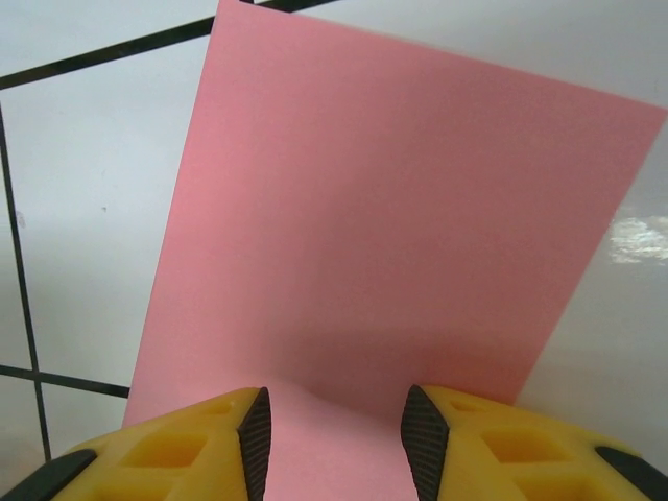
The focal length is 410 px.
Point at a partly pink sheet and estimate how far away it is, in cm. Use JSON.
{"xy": [392, 208], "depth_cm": 8.8}
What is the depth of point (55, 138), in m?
0.126
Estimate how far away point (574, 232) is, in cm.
7.5
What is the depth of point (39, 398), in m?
0.148
